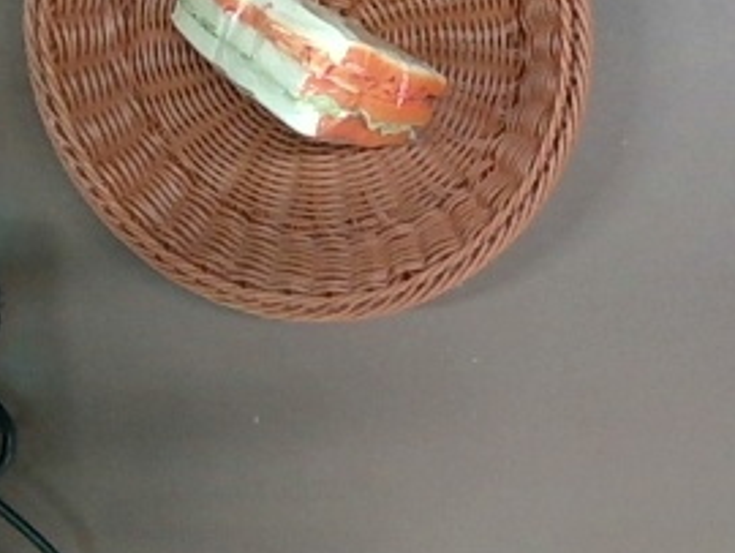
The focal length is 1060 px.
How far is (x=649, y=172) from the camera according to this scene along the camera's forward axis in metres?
0.60

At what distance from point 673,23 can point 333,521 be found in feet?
1.22

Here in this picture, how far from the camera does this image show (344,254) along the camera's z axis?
60.8 centimetres

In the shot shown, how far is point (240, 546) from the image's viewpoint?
69.7 centimetres

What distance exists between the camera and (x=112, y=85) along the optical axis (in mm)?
605

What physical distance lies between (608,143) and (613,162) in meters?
0.01

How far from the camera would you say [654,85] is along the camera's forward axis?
0.58m

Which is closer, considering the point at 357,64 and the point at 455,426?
the point at 357,64

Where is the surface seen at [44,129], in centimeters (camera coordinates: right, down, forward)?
(-18.5, -8.6, 65.1)

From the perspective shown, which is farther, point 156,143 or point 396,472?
point 396,472

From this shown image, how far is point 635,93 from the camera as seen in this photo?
58.8cm

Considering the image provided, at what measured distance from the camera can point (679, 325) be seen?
61.6cm

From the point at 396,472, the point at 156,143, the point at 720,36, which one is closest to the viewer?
the point at 720,36

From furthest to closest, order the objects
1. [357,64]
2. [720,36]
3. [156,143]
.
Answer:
[156,143] → [720,36] → [357,64]

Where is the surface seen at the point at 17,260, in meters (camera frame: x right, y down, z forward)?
(-0.207, -0.010, 0.672)

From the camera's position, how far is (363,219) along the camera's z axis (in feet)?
2.02

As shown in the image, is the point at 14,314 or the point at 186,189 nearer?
the point at 186,189

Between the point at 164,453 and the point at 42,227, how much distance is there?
0.516 feet

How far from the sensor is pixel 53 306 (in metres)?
0.68

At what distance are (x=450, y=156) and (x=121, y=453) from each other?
28.5 cm

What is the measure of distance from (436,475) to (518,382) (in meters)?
0.08

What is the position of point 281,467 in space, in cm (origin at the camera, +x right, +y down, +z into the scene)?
(-5.2, 12.0, 67.9)

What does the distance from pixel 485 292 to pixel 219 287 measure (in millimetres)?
154
